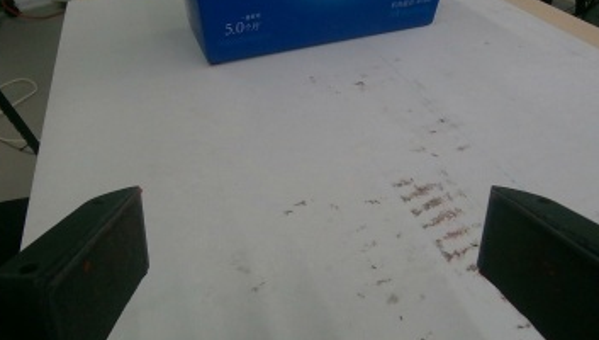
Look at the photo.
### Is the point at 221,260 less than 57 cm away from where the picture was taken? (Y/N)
Y

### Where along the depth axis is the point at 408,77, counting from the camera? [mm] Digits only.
393

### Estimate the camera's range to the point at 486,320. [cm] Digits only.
21.3

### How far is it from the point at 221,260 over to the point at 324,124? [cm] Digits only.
16.0

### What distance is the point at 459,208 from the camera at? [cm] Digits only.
27.2

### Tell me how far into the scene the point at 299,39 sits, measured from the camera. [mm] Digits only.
431

